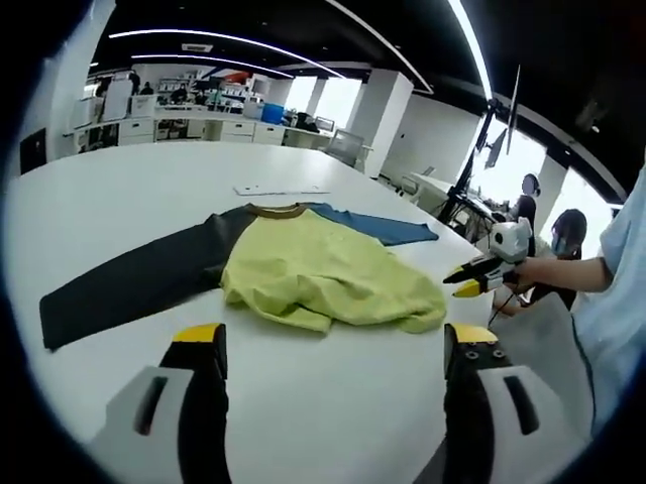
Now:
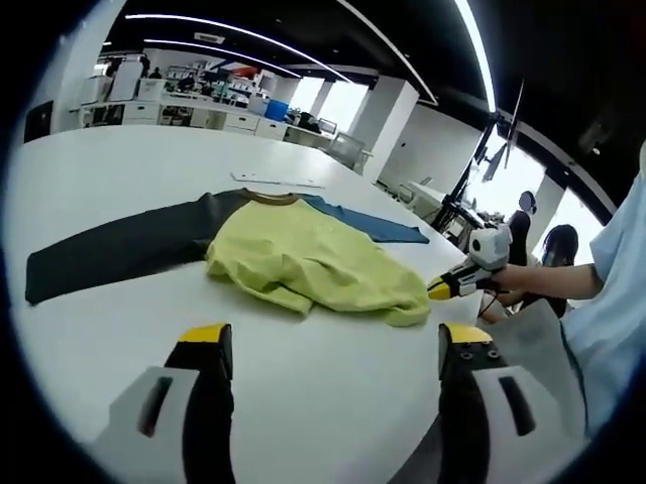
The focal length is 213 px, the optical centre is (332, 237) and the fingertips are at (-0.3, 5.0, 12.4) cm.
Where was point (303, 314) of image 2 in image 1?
[324, 333]
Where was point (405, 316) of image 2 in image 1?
[421, 322]
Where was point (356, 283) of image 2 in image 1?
[372, 295]
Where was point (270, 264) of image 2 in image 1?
[285, 286]
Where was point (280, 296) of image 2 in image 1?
[299, 318]
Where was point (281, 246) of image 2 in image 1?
[294, 264]
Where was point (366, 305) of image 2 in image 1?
[384, 316]
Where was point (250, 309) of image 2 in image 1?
[270, 332]
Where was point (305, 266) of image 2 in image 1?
[321, 285]
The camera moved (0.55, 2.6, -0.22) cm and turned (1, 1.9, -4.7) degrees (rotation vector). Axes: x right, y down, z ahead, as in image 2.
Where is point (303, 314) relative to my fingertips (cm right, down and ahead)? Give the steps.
Match in image 1: (324, 333)
Lens distortion: too large to triangulate
Depth ≈ 23.7 cm
Right of the camera ≈ -3.4 cm
Down from the camera ≈ 9.1 cm
From the fingertips = (right, down, depth) - fingertips = (-3.4, 9.1, 23.7) - (-0.3, 5.0, 12.4) = (-3.1, 4.1, 11.3) cm
Is that point where the fingertips would close? no
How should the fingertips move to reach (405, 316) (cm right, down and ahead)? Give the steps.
Match in image 1: (421, 322)
Lens distortion: too large to triangulate
Depth ≈ 27.7 cm
Right of the camera ≈ 10.3 cm
Down from the camera ≈ 11.2 cm
From the fingertips = (right, down, depth) - fingertips = (10.3, 11.2, 27.7) - (-0.3, 5.0, 12.4) = (10.6, 6.2, 15.3) cm
Is that point where the fingertips would close? no
